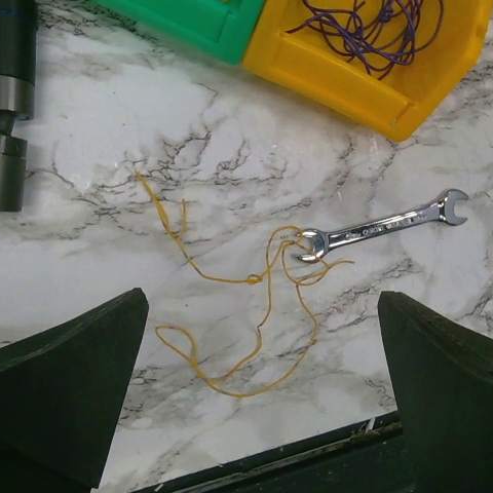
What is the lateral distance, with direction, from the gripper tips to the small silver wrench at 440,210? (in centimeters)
right: 13.0 centimeters
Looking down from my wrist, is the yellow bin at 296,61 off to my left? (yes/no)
no
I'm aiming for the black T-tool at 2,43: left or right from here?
left
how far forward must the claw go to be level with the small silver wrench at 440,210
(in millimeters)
145 millimeters
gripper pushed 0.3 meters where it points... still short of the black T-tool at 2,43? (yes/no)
no
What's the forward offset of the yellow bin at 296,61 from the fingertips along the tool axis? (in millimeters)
154 millimeters
